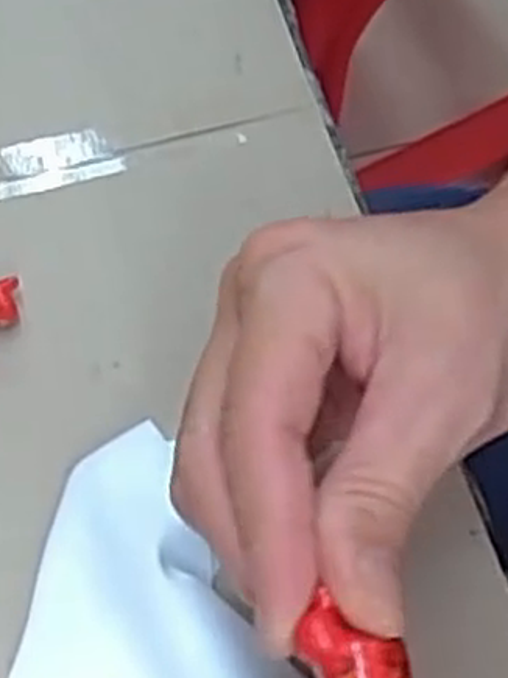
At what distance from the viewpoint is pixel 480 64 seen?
4.098ft

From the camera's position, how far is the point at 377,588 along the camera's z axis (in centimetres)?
21.6

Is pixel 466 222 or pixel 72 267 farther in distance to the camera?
pixel 72 267

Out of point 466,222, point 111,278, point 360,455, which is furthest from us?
point 111,278

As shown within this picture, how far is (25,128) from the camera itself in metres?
0.341

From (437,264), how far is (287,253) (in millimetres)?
32

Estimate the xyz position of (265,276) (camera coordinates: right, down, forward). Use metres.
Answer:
(0.002, -0.013, 0.235)

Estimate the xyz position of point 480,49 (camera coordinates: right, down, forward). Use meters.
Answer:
(0.249, -0.320, 1.233)

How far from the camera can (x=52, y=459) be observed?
0.997 feet

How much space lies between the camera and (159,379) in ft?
1.026

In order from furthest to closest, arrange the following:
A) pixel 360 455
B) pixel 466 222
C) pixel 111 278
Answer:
pixel 111 278
pixel 466 222
pixel 360 455

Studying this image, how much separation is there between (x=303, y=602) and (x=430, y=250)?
78mm

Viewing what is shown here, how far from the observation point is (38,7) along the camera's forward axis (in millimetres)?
357

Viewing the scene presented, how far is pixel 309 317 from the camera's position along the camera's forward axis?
0.231 meters

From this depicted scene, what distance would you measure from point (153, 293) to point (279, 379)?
0.106 meters

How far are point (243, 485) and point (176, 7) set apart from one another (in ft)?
0.632

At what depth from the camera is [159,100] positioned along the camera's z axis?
34.7cm

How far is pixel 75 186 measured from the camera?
1.102 ft

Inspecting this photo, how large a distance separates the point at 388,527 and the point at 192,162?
0.506 feet

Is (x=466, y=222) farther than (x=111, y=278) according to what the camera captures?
No

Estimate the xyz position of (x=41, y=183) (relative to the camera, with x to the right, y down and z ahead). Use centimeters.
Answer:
(-6.5, -4.8, 33.6)
